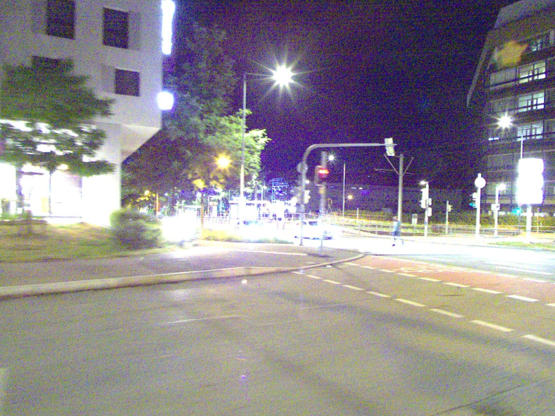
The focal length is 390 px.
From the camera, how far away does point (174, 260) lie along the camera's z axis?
885 cm

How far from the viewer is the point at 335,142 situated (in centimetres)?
2178

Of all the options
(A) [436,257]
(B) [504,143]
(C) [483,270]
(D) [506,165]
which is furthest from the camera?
(D) [506,165]

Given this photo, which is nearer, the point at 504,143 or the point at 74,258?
the point at 74,258

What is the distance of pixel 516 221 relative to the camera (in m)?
44.4

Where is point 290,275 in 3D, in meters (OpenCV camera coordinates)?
(0.29, 1.45, 8.82)

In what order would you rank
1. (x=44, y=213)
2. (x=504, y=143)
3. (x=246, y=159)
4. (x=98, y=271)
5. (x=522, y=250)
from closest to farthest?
(x=98, y=271) < (x=44, y=213) < (x=522, y=250) < (x=246, y=159) < (x=504, y=143)

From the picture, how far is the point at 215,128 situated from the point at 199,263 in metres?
22.6

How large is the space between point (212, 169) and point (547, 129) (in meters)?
45.8

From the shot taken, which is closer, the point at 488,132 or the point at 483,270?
the point at 483,270

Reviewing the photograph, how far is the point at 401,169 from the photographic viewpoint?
3761 cm

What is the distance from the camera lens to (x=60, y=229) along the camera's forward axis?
14.1 metres

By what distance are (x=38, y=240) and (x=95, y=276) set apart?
5.38 metres

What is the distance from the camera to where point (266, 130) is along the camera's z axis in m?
31.7

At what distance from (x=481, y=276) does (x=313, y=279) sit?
4044 millimetres

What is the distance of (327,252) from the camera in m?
13.4

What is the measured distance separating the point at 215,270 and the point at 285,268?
2.08 meters

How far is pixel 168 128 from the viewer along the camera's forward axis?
27.8 metres

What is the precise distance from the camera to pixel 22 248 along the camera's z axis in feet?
31.0

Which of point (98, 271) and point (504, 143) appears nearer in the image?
point (98, 271)

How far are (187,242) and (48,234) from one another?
4625 millimetres

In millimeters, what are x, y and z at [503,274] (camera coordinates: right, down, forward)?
(5525, 1561, 9871)

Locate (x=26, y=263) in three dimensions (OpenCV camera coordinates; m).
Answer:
(-5.03, 1.07, 7.67)
